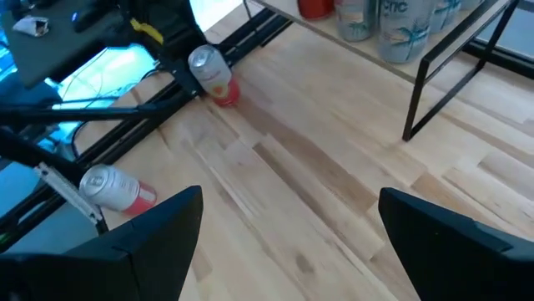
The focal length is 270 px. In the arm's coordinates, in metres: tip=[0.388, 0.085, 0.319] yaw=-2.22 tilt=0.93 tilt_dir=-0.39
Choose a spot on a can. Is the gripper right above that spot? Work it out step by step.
Can: pixel (405, 13)
Where the gripper would land: (355, 274)
Gap right in the picture ≈ 0.099 m
Gap up in the picture ≈ 0.227 m
Picture right, in the arm's axes = (cos(yaw), sin(yaw)) = (cos(-2.22), sin(-2.22)) = (-0.605, -0.797)
Picture up, in the arm's axes = (-sin(yaw), cos(yaw)) = (0.797, -0.605)
Move = gap right × picture right + gap up × picture up = 0.099 × (-0.605, -0.797) + 0.227 × (0.797, -0.605) = (0.121, -0.216) m
Goal = tip + move = (0.388, 0.085) + (0.121, -0.216) = (0.509, -0.131) m
Length of the move = √(0.121² + (-0.216)²) = 0.248 m
Lined up (within 0.02 m)? 0.248 ≥ 0.02, so no
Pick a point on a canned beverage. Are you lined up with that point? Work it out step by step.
Canned beverage: pixel (209, 67)
Where the gripper would land: (355, 274)
Gap right in the picture ≈ -0.204 m
Gap up in the picture ≈ 0.343 m
Picture right, in the arm's axes = (cos(yaw), sin(yaw)) = (cos(-2.22), sin(-2.22)) = (-0.605, -0.797)
Picture up, in the arm's axes = (-sin(yaw), cos(yaw)) = (0.797, -0.605)
Move = gap right × picture right + gap up × picture up = -0.204 × (-0.605, -0.797) + 0.343 × (0.797, -0.605) = (0.397, -0.045) m
Goal = tip + move = (0.388, 0.085) + (0.397, -0.045) = (0.785, 0.040) m
Length of the move = √(0.397² + (-0.045)²) = 0.400 m
Lined up (within 0.02 m)? 0.400 ≥ 0.02, so no
